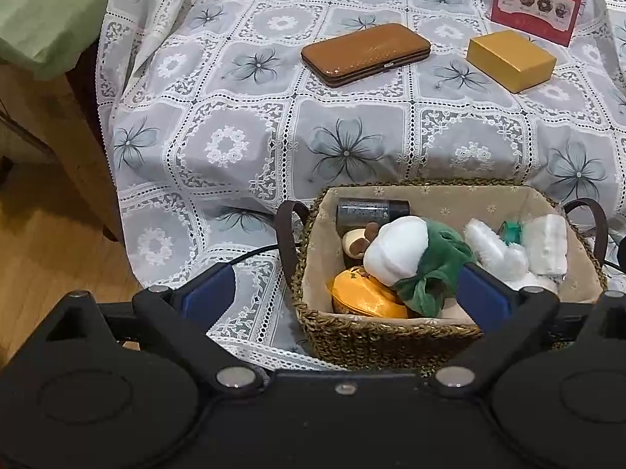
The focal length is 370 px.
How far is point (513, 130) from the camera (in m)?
0.348
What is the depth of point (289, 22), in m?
0.518
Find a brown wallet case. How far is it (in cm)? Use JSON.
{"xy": [366, 53], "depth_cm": 41.9}
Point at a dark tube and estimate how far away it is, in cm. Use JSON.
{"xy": [369, 211], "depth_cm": 35.3}
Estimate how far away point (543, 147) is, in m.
0.344
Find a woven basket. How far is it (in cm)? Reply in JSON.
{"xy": [384, 342], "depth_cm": 21.8}
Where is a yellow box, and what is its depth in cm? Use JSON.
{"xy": [510, 59], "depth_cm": 39.5}
